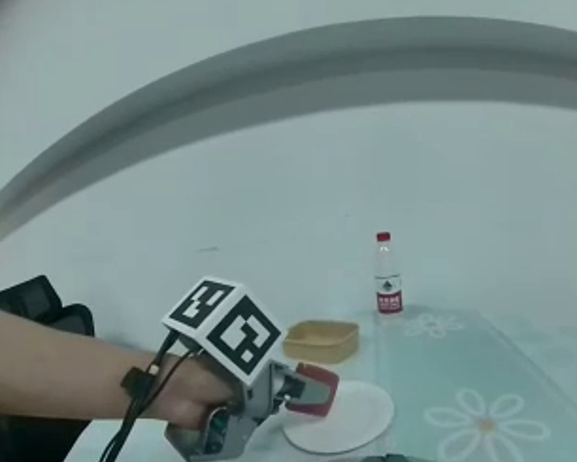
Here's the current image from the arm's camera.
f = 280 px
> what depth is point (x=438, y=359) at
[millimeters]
417 mm
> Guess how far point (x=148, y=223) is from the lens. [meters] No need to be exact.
1.06 m
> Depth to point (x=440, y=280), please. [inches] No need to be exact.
28 in
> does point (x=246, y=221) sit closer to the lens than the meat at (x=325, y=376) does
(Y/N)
N
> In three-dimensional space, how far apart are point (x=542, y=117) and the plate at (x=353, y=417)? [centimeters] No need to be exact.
90 cm
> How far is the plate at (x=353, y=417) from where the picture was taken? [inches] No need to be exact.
12 in
